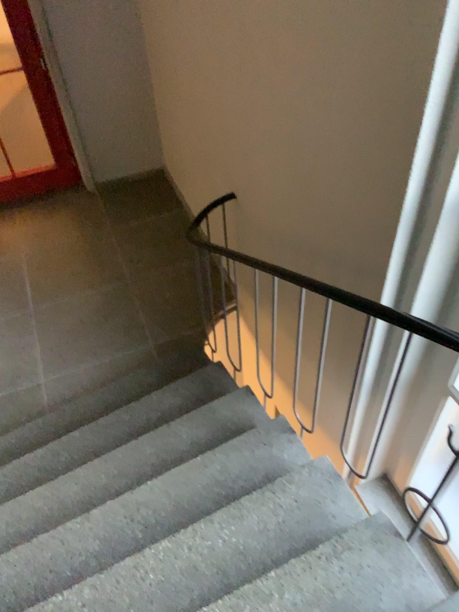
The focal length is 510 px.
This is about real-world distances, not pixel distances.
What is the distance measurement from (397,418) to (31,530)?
1636 millimetres

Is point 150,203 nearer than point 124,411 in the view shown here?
No

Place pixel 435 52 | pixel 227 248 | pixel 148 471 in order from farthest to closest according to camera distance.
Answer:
pixel 227 248 → pixel 148 471 → pixel 435 52

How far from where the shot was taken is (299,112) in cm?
191

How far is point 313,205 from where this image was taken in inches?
80.6

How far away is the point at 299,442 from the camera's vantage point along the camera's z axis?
2188 mm

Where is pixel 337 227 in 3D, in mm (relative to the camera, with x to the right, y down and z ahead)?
(405, -270, 1907)

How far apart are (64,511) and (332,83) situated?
199 cm

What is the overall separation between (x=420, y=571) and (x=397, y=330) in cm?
79

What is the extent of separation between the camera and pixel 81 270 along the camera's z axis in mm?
4016

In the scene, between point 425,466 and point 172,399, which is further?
point 172,399

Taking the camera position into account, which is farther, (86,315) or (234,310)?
(86,315)

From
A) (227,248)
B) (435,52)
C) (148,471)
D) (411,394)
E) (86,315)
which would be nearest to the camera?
(435,52)

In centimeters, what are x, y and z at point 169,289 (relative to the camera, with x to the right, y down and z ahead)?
(-44, -8, 379)

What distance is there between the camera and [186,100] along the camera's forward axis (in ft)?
11.4

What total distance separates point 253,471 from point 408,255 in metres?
1.11

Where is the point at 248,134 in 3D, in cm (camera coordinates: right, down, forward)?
(10, -81, 249)

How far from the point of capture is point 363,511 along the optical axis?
190 centimetres

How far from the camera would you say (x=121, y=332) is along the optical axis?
11.6 feet

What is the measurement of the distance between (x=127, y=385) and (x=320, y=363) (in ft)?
4.20

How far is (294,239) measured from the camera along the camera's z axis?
235cm

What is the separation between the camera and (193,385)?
9.54 feet

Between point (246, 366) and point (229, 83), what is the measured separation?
142 centimetres
